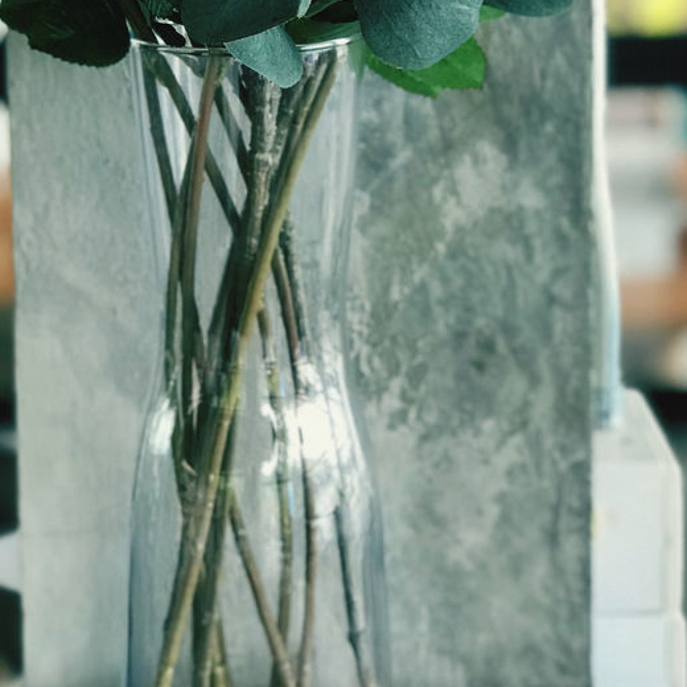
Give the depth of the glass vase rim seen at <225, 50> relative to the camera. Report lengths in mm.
963 millimeters
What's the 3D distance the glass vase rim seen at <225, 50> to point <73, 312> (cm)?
25.0 centimeters
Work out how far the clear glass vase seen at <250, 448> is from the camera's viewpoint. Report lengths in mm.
1010 millimeters
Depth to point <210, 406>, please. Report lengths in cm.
101.0 centimeters
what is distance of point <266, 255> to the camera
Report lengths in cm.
100.0 centimeters
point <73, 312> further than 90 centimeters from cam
yep
